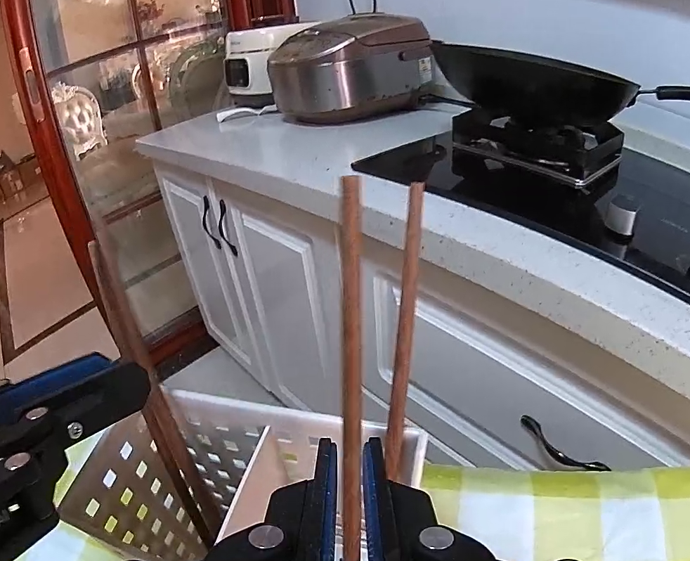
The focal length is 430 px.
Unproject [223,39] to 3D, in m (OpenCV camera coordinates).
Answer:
(-0.405, -0.839, 1.277)

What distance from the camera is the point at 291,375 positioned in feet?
3.29

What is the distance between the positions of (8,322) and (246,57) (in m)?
2.06

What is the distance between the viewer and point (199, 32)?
1203mm

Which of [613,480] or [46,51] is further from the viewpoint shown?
[46,51]

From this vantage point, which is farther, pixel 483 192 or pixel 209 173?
pixel 209 173

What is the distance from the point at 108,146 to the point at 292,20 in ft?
2.11

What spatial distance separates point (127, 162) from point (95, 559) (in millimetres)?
1220

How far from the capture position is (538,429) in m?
0.44

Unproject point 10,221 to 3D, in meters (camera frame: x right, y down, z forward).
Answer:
(-3.476, -0.783, 3.540)

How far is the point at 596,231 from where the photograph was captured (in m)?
0.40

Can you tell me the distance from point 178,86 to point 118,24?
30.7cm

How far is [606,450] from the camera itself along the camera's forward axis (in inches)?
14.84

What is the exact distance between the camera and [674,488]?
0.25m

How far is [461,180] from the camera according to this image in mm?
516

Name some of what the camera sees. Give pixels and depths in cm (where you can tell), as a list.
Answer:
- green-checked cloth (625, 531): 23.0 cm
- upright chopstick (351, 320)
- white perforated utensil holder (135, 488): 18.7 cm

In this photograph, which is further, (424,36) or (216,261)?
(216,261)

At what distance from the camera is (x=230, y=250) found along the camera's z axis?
902mm
